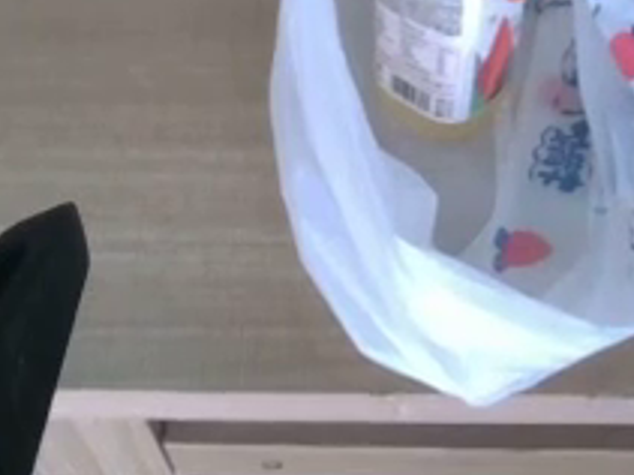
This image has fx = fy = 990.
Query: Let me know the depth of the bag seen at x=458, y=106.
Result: 47.7 centimeters
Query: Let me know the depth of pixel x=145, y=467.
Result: 55.0 centimeters
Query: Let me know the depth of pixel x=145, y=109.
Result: 51.9 centimeters
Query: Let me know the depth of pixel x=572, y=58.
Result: 50.8 centimeters
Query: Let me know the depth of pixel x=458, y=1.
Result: 42.0 centimeters
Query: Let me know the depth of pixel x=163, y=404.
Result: 42.5 centimeters
